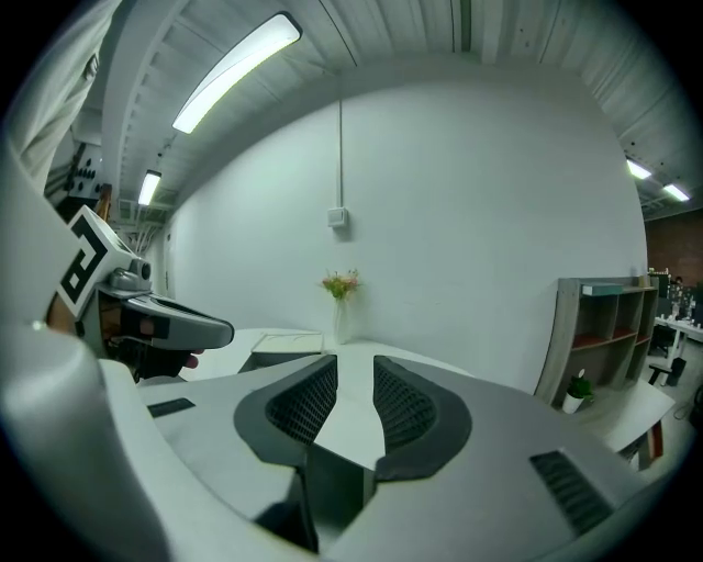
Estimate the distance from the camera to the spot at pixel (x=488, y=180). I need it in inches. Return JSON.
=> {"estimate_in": 20.8}
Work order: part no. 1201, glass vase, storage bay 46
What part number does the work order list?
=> 1201
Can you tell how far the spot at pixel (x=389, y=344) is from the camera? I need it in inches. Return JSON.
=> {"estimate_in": 28.6}
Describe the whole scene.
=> A fisheye view looks past a gripper with dark textured pads toward a white table against a plain white wall, with a vase of flowers on the table. On the left is another handheld device with a black-and-white marker on it, and on the right are wooden shelves with a small potted plant nearby. Bright lights hang from the ceiling, and part of an office area shows at the far right.
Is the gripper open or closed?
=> It is open.
